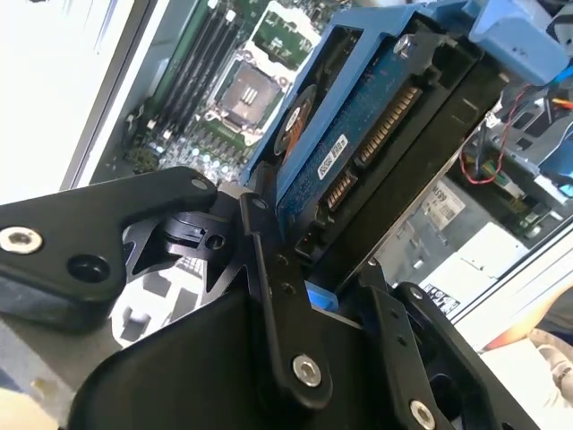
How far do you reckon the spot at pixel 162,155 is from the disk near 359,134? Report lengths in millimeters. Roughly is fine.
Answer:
about 395 millimeters
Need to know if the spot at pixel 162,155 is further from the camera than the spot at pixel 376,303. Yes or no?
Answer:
yes
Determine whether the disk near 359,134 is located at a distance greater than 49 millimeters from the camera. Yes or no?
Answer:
yes
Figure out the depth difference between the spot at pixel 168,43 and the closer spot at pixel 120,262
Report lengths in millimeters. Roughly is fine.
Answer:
about 289 millimeters
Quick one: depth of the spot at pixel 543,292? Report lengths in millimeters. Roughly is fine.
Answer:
about 380 millimeters
